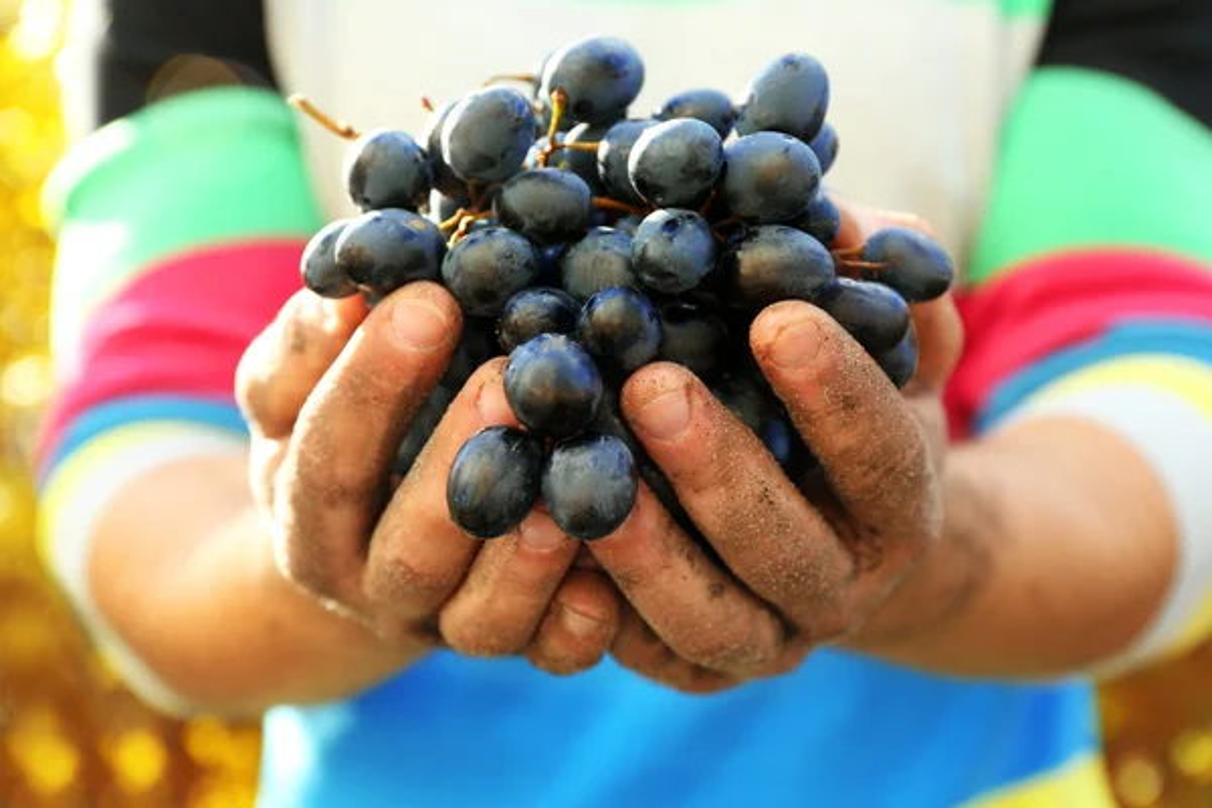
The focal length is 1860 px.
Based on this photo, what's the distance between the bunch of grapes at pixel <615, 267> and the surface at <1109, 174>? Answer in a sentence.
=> The real-world distance between the bunch of grapes at pixel <615, 267> and the surface at <1109, 174> is approximately 23.6 cm.
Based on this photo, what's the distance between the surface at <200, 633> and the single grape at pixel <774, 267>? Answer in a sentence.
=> The real-world distance between the surface at <200, 633> and the single grape at pixel <774, 267> is approximately 21.4 cm.
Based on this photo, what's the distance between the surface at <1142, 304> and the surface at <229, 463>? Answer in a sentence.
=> The real-world distance between the surface at <1142, 304> and the surface at <229, 463> is approximately 27.3 cm.
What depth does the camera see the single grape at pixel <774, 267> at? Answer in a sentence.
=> The distance from the camera to the single grape at pixel <774, 267> is 38.6 cm.
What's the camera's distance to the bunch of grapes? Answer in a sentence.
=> The bunch of grapes sits 39.2 cm from the camera.
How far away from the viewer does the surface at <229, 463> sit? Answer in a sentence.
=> The camera sees the surface at <229, 463> at a depth of 54.2 cm.
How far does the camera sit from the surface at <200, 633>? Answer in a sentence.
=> From the viewpoint of this photo, the surface at <200, 633> is 51.2 cm away.
